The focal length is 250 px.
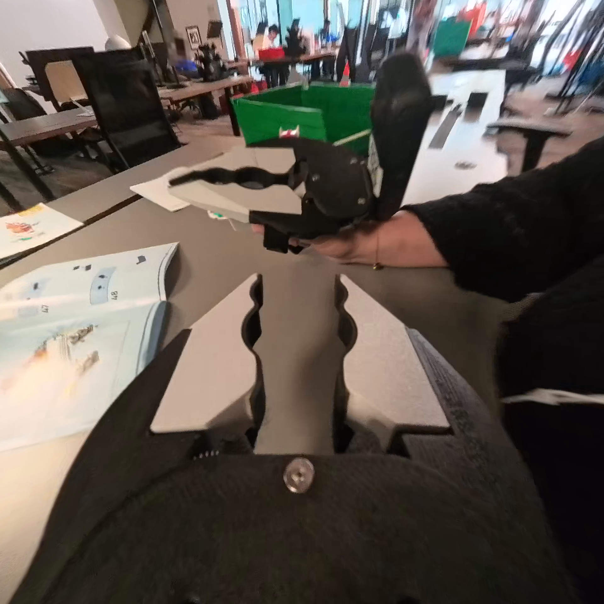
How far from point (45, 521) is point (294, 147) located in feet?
1.00

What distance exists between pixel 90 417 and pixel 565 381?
1.019 ft

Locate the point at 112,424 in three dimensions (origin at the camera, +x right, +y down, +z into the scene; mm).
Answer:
(-47, 30, 62)

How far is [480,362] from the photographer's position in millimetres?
201

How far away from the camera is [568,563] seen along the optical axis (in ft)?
0.39

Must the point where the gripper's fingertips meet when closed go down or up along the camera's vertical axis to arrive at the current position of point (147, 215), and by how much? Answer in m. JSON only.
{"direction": "up", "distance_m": 0.128}

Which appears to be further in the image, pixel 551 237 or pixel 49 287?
pixel 49 287

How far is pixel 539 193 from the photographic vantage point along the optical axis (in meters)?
0.23

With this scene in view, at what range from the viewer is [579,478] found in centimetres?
12.3

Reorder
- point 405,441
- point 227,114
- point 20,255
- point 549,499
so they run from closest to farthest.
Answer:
point 405,441
point 549,499
point 20,255
point 227,114

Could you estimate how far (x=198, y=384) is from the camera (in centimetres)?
7.2

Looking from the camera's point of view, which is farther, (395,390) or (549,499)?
(549,499)

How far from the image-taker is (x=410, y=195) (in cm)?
40.3

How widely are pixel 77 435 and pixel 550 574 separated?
25.4 centimetres

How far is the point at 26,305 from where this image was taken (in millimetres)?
262

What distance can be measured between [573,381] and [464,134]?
1.10m

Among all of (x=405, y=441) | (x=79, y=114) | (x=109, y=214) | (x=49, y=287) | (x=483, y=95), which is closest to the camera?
(x=405, y=441)

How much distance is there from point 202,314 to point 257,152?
15.9cm

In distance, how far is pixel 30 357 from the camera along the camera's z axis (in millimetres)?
219

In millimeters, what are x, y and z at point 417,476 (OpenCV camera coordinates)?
(23, 34, 50)

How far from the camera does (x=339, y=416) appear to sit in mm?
176

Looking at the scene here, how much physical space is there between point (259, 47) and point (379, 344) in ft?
22.16

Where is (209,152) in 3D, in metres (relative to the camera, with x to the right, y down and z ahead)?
(-0.234, -0.376, 0.638)

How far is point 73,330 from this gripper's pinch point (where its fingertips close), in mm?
233

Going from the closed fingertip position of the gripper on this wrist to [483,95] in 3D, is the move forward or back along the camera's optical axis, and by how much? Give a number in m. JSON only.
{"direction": "forward", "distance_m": 1.006}

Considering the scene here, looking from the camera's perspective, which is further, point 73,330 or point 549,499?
point 73,330

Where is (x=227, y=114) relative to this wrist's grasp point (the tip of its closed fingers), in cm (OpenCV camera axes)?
(-143.0, -359.5, 474.0)
